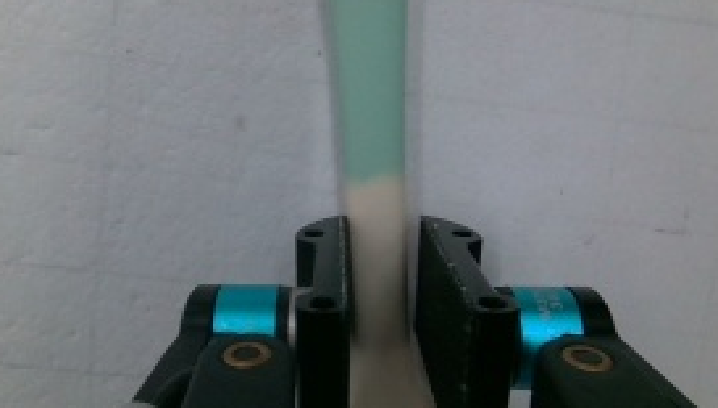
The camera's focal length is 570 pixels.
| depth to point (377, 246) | 4 inches |
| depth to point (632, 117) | 4 inches |
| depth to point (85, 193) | 4 inches |
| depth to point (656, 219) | 5 inches |
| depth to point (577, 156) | 4 inches |
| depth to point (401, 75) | 4 inches |
